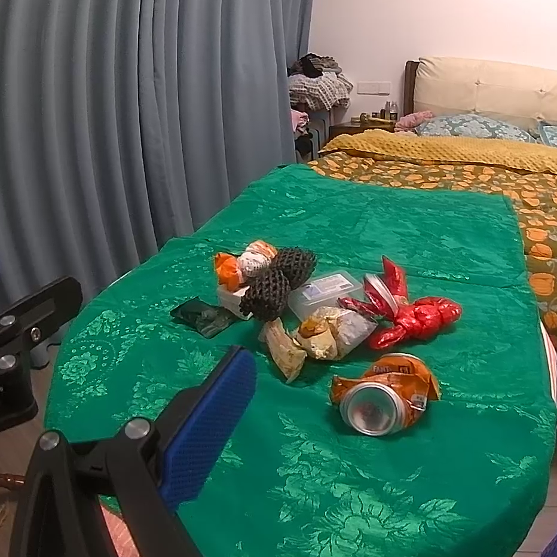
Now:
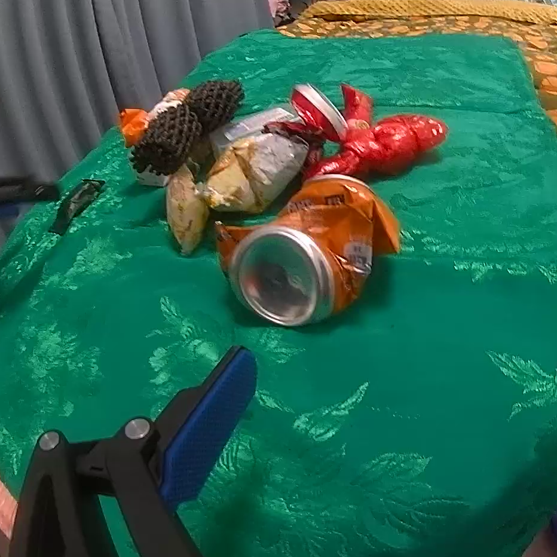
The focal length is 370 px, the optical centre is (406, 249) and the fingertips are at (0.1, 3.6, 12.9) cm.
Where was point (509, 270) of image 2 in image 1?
[497, 408]
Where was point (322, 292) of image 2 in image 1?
[398, 419]
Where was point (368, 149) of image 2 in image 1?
[411, 324]
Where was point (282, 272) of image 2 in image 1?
[376, 408]
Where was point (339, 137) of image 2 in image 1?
[393, 315]
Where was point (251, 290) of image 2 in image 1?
[356, 417]
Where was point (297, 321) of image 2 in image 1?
[380, 433]
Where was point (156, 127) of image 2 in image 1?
[262, 287]
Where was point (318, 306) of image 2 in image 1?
[394, 426]
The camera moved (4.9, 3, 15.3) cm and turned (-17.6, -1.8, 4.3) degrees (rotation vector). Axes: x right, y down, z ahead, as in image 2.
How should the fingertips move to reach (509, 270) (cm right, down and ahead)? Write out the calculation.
In image 1: (497, 408)
Lens distortion: too large to triangulate
Depth by eye ≈ 19.5 cm
Right of the camera ≈ 5.6 cm
Down from the camera ≈ 1.1 cm
Offset = (right, down, depth) − fingertips = (5.6, 1.1, 19.5) − (0.1, 3.6, 12.9) = (5.5, -2.5, 6.6) cm
Would the fingertips close on that exact spot? no
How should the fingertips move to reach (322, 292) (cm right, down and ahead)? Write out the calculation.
In image 1: (398, 419)
Lens distortion: large, but it has little effect on this depth
With the camera's turn undone = (398, 419) rotated by (17.6, 1.8, -4.3) degrees = (418, 295)
Parallax in x = 418 − 322 = 96 px
Pixels from centre = 418 − 406 = 12 px
Depth = (focal length × move right − pixels from centre × move ahead) ÷ parallax = (370 × 4.9 − 12 × 15.3) ÷ 96 = (1813 − 183.6) ÷ 96 = 1629.4 ÷ 96 = 17.0 cm
Right of the camera = (x − centre x) × depth ÷ focal length = (322 − 406) × 17.0 ÷ 370 = -3.9 cm
Down from the camera = (y − centre y) × depth ÷ focal length = (292 − 249) × 17.0 ÷ 370 = 2.0 cm
Offset = (right, down, depth) − fingertips = (-3.9, 2.0, 17.0) − (0.1, 3.6, 12.9) = (-4.0, -1.6, 4.1) cm
Would the fingertips close on that exact spot? no
